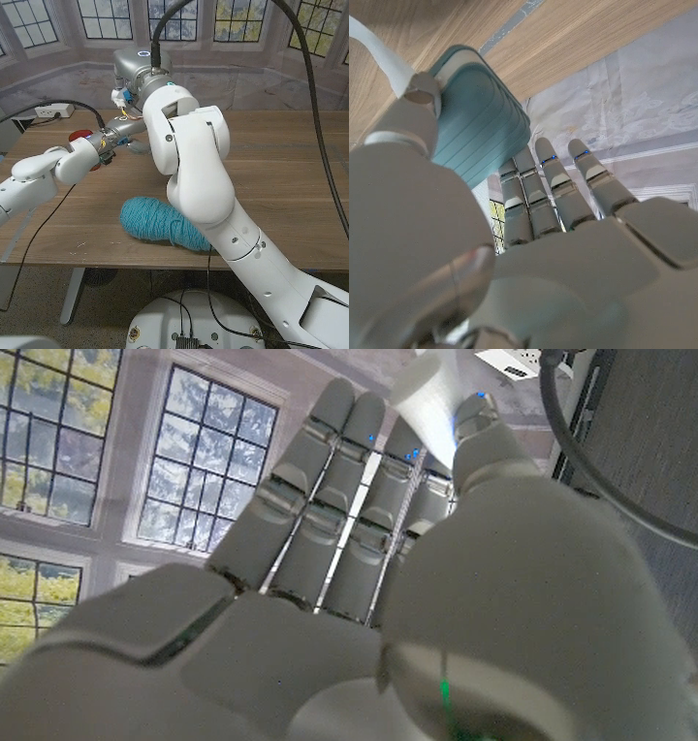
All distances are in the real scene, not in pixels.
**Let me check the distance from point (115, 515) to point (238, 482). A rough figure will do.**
Approx. 8 inches.

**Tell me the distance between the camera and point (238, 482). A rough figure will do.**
Approx. 23 inches.

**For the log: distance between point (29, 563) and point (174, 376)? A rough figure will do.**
Approx. 14 inches.

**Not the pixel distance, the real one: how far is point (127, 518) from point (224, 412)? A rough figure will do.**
Approx. 9 inches.

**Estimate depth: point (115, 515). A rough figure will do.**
Approx. 21 inches.

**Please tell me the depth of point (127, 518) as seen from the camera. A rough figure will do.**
Approx. 22 inches.

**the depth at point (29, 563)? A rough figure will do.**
Approx. 21 inches.

